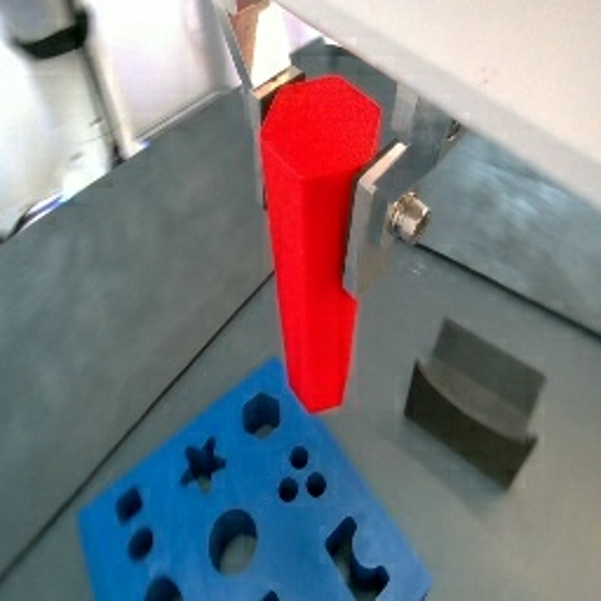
The depth of the spot at pixel (245, 266) is 54.9 centimeters.
The distance of the spot at pixel (320, 576) from the spot at pixel (130, 203) is about 38.6 centimeters.
The actual distance between the spot at pixel (245, 266) and the spot at pixel (97, 235) is close to 19.9 centimeters.
Out of the spot at pixel (97, 235) and the spot at pixel (320, 576), the one further from the camera is the spot at pixel (97, 235).
The distance separating the spot at pixel (491, 386) and the spot at pixel (397, 451) is roughly 13.3 centimeters.
